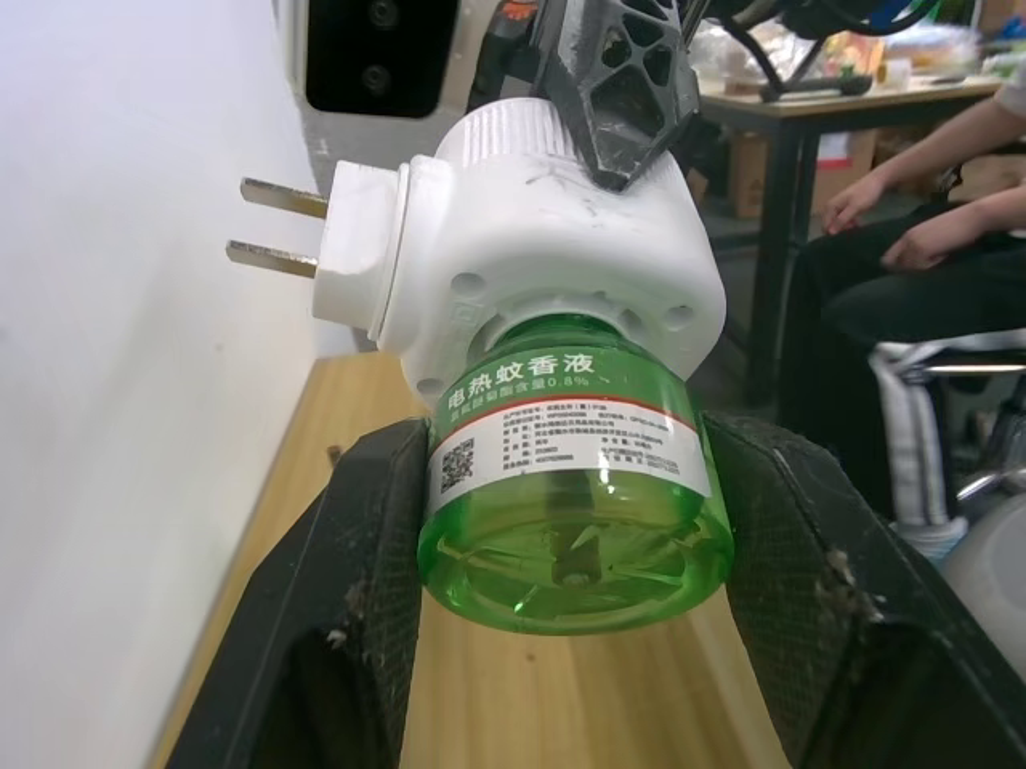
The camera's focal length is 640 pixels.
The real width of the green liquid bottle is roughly 0.035 m.
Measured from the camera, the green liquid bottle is 0.069 m away.
